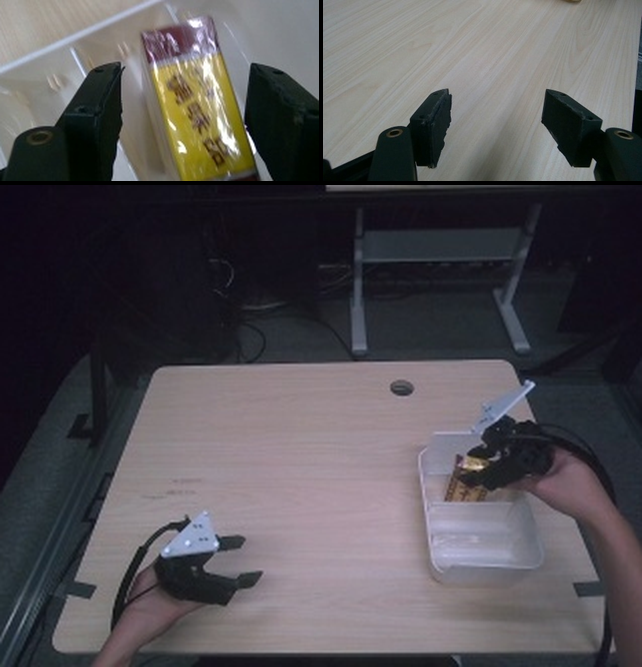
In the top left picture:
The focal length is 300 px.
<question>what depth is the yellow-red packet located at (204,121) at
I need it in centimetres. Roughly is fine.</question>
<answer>Its depth is about 12 centimetres.</answer>
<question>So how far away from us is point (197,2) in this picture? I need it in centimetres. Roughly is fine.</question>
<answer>I'd say 22 centimetres.</answer>
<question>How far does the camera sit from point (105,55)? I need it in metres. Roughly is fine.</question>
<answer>0.21 metres or so.</answer>
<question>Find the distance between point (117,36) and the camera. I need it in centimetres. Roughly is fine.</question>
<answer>About 21 centimetres.</answer>
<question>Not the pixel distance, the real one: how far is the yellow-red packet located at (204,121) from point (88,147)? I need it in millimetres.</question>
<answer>Best guess: 53 millimetres.</answer>
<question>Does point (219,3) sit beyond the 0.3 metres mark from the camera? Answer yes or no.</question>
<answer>no</answer>
